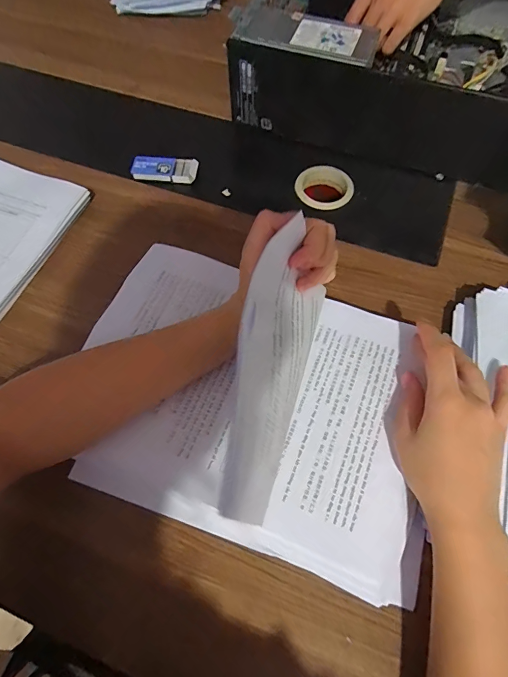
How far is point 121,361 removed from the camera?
0.29m

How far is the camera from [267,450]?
0.22m

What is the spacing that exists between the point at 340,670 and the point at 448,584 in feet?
0.34

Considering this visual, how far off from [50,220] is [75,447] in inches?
10.19

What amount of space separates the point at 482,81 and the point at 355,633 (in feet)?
2.09

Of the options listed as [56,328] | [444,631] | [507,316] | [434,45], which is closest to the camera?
[444,631]

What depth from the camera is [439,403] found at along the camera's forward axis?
0.27 m

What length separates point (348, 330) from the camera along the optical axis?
1.152 ft

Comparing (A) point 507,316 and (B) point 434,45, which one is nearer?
(A) point 507,316

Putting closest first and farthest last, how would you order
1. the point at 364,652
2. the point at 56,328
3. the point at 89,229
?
1. the point at 364,652
2. the point at 56,328
3. the point at 89,229

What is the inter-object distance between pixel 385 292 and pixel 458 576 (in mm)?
258

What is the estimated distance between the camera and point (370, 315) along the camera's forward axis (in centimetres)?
35.9

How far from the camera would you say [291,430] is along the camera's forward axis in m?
0.31

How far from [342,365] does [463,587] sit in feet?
0.57

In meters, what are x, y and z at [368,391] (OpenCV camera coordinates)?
(0.098, 0.045, 0.323)

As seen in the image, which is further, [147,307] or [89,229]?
[89,229]

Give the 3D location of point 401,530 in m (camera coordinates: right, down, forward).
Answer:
(0.112, 0.146, 0.287)

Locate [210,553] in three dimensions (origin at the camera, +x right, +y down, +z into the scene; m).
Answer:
(-0.034, 0.170, 0.298)

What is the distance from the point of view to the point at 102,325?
35.3cm

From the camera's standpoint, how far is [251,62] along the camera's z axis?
43.4cm

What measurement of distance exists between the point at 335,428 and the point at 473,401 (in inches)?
4.08

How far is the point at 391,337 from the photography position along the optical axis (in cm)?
34.6

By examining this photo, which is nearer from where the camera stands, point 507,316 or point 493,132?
point 507,316
